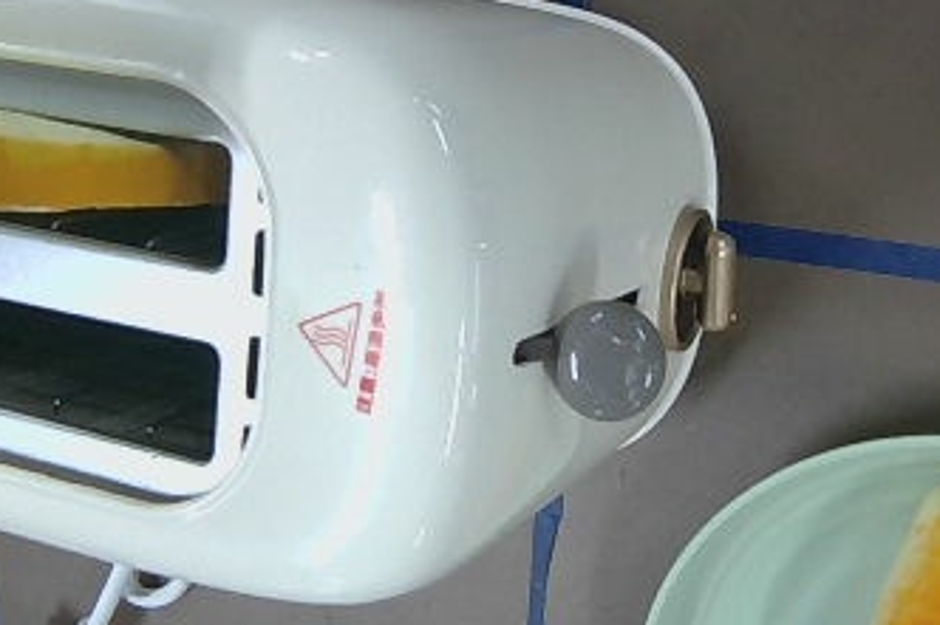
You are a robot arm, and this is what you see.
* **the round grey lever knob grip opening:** 2.3 centimeters
